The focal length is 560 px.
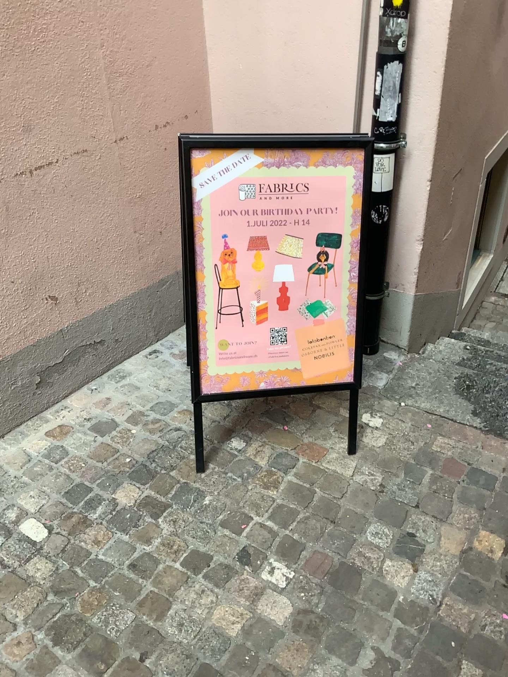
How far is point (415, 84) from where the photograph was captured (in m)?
2.11

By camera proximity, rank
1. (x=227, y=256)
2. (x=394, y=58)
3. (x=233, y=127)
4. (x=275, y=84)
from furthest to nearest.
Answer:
(x=233, y=127) → (x=275, y=84) → (x=394, y=58) → (x=227, y=256)

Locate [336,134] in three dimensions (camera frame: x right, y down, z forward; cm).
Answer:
(28, -66, 190)

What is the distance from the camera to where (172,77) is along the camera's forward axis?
7.77 ft

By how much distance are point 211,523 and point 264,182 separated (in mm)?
1133

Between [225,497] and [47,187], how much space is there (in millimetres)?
1263

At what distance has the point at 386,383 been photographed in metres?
2.61

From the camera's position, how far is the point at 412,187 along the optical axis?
2.32 m

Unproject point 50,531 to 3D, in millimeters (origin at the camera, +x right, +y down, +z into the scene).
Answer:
(-645, 638, 1792)

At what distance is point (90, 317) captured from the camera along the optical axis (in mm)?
2385

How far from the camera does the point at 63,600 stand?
160cm

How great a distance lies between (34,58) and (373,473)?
72.7 inches

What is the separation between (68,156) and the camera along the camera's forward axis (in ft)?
6.74

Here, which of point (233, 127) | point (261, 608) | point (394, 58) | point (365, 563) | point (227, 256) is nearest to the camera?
point (261, 608)

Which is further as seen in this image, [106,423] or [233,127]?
[233,127]

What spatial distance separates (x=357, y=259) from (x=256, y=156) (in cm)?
72

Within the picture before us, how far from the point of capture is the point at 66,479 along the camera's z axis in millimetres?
1991

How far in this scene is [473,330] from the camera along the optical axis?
3.84 metres

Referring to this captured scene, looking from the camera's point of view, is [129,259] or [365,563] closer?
[365,563]

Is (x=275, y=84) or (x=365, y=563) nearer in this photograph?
(x=365, y=563)

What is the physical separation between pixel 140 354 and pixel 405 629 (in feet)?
5.42

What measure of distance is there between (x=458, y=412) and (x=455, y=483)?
0.45 m

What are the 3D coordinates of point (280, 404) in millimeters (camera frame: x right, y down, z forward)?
(119, 317, 2432)
